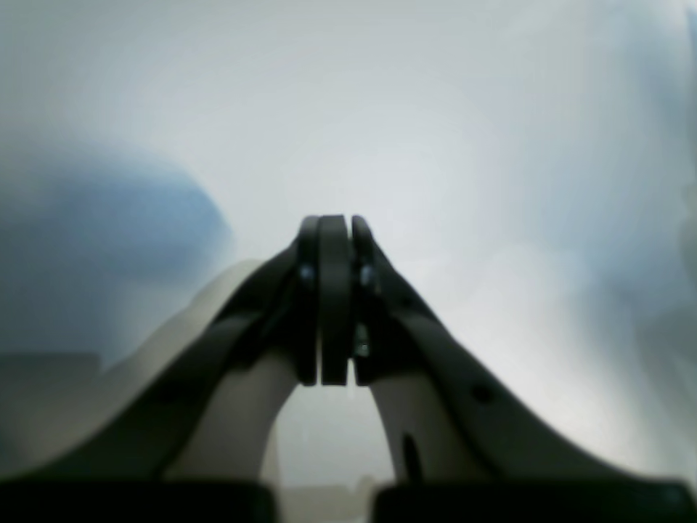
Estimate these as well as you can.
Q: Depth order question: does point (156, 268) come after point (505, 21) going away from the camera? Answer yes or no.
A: No.
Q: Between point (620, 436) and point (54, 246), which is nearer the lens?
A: Point (54, 246), it seems.
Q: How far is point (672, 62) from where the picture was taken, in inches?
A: Estimated at 7.5 inches.
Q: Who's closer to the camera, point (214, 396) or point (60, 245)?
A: It looks like point (214, 396) is nearer.
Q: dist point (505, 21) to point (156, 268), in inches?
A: About 7.2 inches apart.
